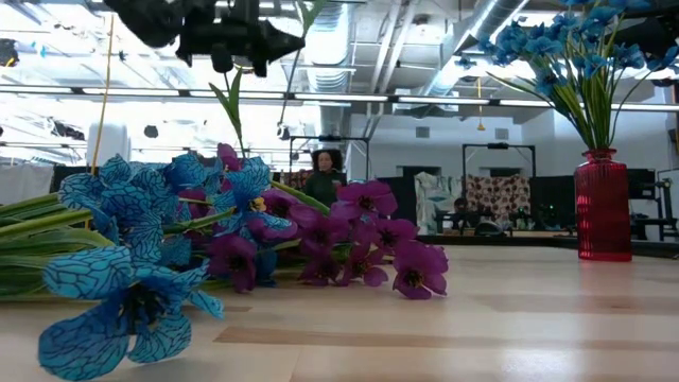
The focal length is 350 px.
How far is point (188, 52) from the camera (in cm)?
59.6
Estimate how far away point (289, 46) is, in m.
0.622
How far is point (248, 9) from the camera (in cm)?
53.2
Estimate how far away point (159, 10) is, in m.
0.524
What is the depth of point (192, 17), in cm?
60.9
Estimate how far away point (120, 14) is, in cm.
52.7
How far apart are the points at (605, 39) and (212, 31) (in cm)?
58.2
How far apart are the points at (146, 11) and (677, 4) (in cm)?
67.6
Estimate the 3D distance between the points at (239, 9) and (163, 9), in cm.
12.3
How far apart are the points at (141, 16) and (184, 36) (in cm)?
7.3
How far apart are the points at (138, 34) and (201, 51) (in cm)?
9.5
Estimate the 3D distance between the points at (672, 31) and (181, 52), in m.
0.705
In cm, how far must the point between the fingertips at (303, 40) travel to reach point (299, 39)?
1.1
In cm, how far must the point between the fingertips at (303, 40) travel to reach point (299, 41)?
1.2
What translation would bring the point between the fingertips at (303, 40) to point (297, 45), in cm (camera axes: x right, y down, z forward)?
-1.1, 1.0, -0.5
